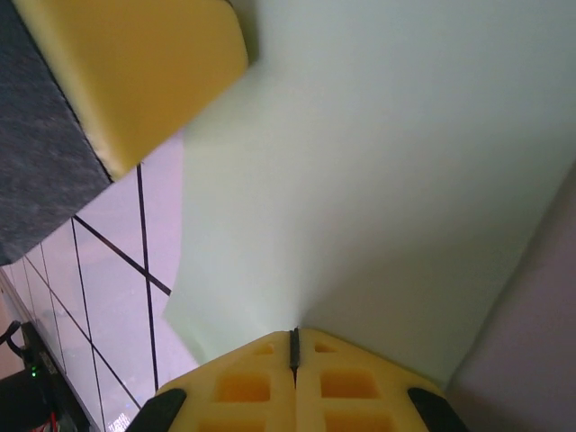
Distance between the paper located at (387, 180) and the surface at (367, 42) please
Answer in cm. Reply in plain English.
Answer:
The actual distance between the paper located at (387, 180) and the surface at (367, 42) is close to 2.6 cm.
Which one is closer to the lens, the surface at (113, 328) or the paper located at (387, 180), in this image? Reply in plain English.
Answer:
Between the paper located at (387, 180) and the surface at (113, 328), the nearer to the camera turns out to be the paper located at (387, 180).
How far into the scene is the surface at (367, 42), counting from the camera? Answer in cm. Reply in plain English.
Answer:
The surface at (367, 42) has a depth from the camera of 6.6 cm.
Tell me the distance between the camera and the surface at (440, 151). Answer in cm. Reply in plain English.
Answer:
Looking through the camera, the surface at (440, 151) is about 6.1 cm away.
